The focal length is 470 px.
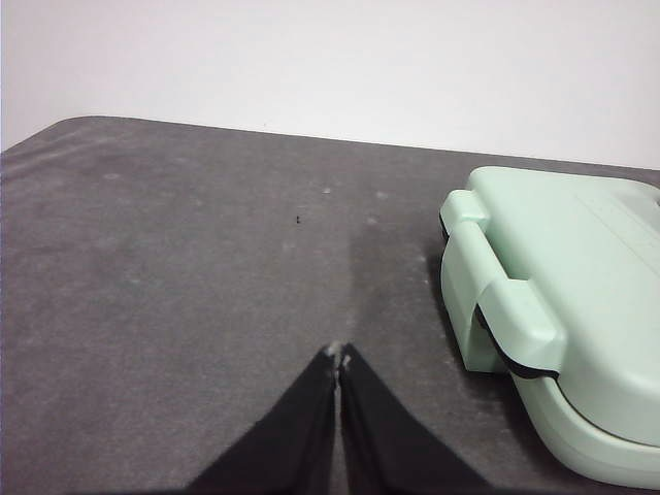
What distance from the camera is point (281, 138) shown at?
0.688 m

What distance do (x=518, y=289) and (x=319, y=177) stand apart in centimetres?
35.5

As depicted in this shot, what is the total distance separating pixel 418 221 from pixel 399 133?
0.853 ft

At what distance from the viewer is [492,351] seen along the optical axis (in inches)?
11.38

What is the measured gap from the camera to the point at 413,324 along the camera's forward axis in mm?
344

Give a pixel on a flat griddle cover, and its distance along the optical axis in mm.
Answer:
[579,278], 252 mm

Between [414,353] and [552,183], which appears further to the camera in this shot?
[552,183]

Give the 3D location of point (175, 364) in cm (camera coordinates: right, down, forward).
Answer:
(-9.9, 7.1, 28.8)

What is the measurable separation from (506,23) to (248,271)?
50.7cm

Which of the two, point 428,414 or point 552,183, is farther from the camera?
point 552,183

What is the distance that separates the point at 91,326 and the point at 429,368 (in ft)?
0.731

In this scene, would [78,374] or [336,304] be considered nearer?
[78,374]

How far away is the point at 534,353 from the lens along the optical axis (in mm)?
224

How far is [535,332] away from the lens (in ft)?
0.736

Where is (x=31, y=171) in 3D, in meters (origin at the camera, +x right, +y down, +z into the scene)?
(-0.326, -0.081, 0.501)

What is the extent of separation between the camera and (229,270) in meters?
0.380

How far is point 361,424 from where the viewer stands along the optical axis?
83mm

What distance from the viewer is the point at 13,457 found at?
226 mm
